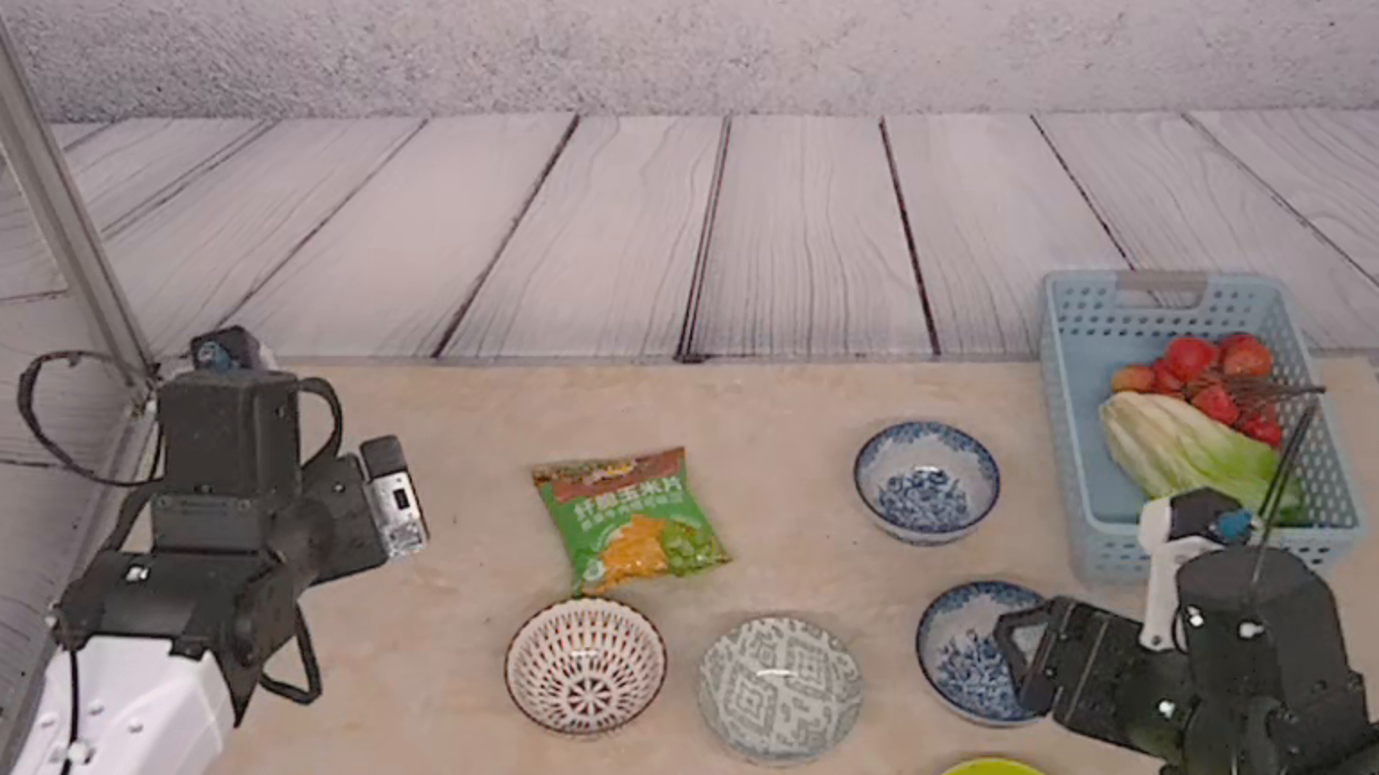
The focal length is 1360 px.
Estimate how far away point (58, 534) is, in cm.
115.6
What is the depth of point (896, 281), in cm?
120.8
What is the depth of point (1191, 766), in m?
0.669
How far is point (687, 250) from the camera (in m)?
1.184
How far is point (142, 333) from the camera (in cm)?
125.0
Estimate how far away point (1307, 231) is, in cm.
116.8
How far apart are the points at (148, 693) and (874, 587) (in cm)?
65.0
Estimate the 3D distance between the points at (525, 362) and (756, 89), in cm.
35.0
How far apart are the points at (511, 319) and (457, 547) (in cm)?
24.0
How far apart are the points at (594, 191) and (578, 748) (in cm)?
46.2
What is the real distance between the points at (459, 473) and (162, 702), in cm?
64.0
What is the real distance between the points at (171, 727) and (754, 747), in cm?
52.0
